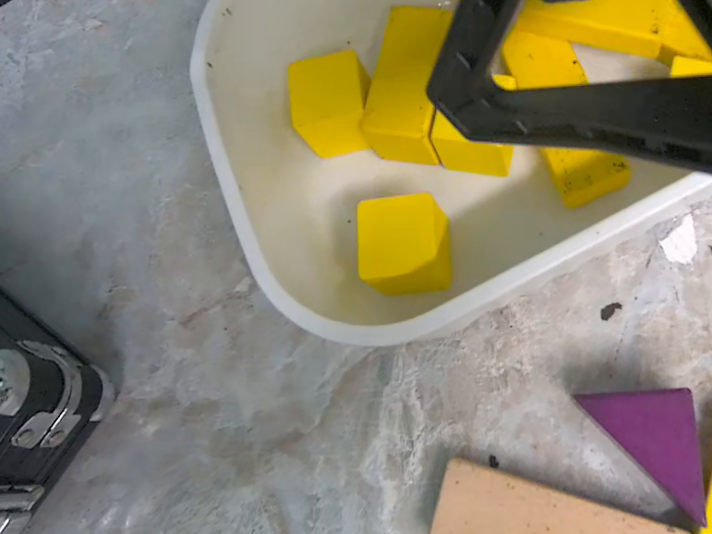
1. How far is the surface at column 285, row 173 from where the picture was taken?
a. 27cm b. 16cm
a.
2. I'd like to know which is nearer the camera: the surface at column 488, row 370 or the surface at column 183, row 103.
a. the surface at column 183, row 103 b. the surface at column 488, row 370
b.
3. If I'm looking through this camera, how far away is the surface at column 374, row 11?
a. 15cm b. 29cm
b.
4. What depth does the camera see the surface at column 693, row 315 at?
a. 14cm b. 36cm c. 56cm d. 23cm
d.
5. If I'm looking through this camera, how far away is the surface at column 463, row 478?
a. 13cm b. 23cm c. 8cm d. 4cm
b.
